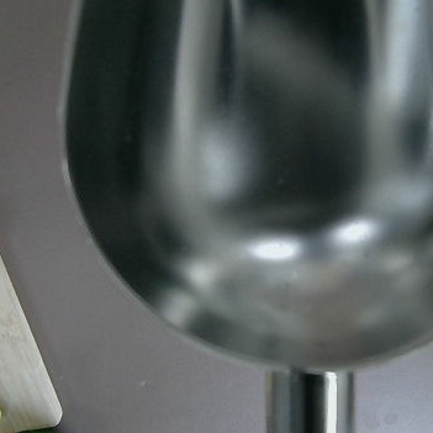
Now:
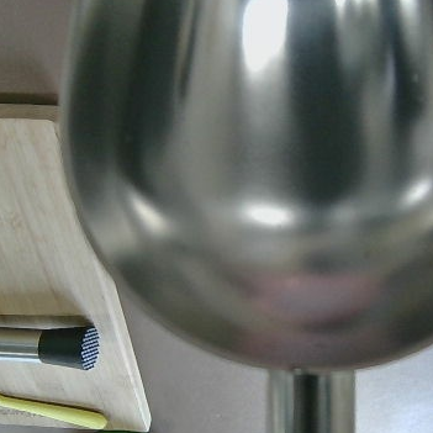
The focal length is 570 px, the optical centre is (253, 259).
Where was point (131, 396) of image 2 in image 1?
[22, 358]
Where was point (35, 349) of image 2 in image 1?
out of view
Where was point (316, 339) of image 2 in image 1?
moved
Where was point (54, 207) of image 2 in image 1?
out of view
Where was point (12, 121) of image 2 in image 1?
out of view
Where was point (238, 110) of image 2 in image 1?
out of view
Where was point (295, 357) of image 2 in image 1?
moved
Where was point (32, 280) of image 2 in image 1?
out of view
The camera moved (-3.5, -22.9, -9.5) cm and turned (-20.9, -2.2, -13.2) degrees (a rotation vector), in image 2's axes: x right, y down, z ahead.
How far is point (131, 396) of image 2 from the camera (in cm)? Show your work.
In image 1: (22, 358)
Lens distortion: small
Corrected for the turn = (22, 358) rotated by (20.9, 2.2, 13.2) degrees = (50, 96)
Shift in y = 96 - 396 = -300 px
Pixels from centre = 96 - 259 = -163 px
Depth = (focal length · move down - pixels from centre · move ahead) / shift = (570 · (-22.9) - (-163) · (-9.5)) / (-300) = (-13053 - 1548.5) / (-300) = -14601.5 / (-300) = 48.7 cm
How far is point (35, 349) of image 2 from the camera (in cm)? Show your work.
In image 1: out of view, so can't triangulate
Estimated depth ≈ 40.6 cm
